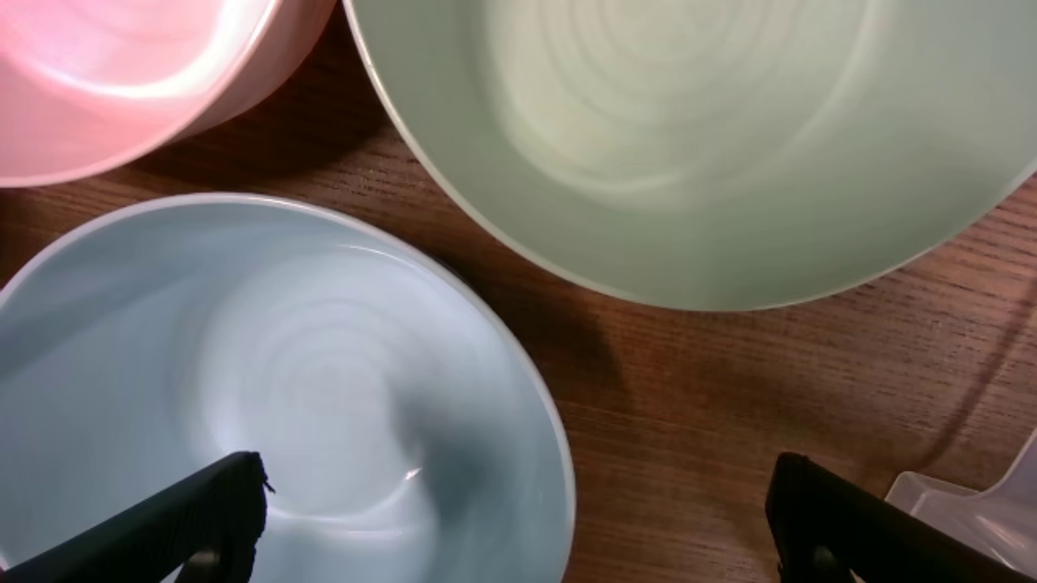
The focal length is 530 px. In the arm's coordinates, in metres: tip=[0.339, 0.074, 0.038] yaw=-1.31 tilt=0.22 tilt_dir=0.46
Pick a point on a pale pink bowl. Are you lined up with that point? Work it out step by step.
Pale pink bowl: pixel (127, 72)
Going straight down, the gripper lands at: (519, 428)
Offset right in the image: about -0.097 m
Offset up in the image: about 0.076 m
Image right, in the arm's axes = (cos(yaw), sin(yaw)) = (cos(-1.31), sin(-1.31)) = (0.258, -0.966)
Image up, in the arm's axes = (-sin(yaw), cos(yaw)) = (0.966, 0.258)
Move = offset right * image right + offset up * image up = -0.097 * (0.258, -0.966) + 0.076 * (0.966, 0.258) = (0.048, 0.113) m
Goal = tip + move = (0.339, 0.074) + (0.048, 0.113) = (0.387, 0.187) m
Distance to move = sqrt(0.048^2 + 0.113^2) = 0.123 m
Lined up (within 0.02 m)? 0.123 >= 0.02, so no
